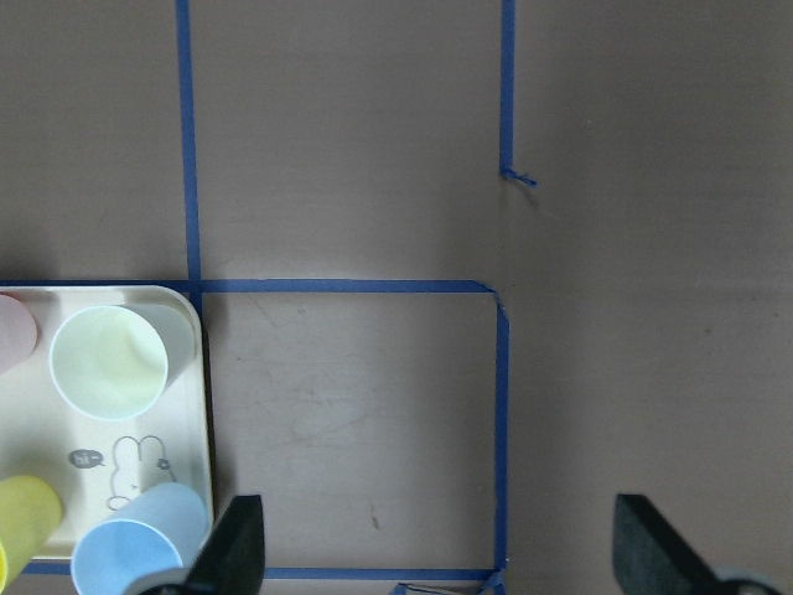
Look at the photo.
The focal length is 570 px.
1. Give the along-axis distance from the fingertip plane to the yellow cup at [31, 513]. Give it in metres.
0.255 metres more.
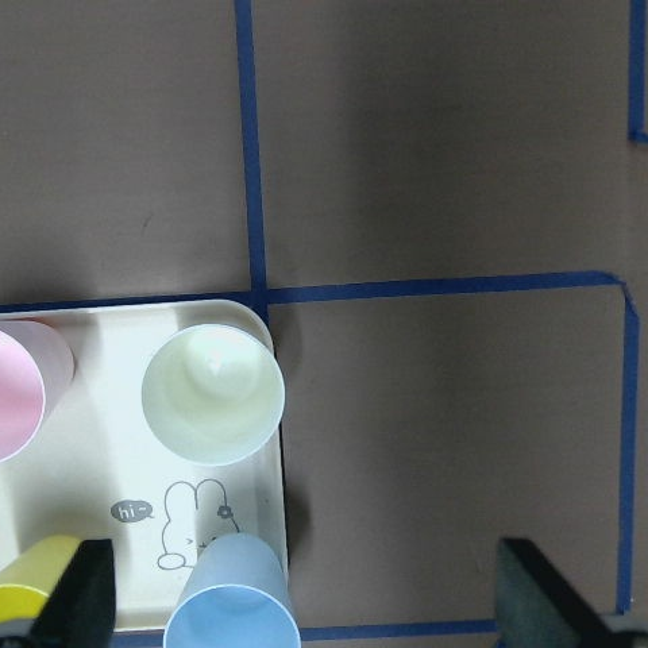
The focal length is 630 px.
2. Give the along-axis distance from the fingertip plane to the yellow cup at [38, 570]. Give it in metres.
0.196 metres more.
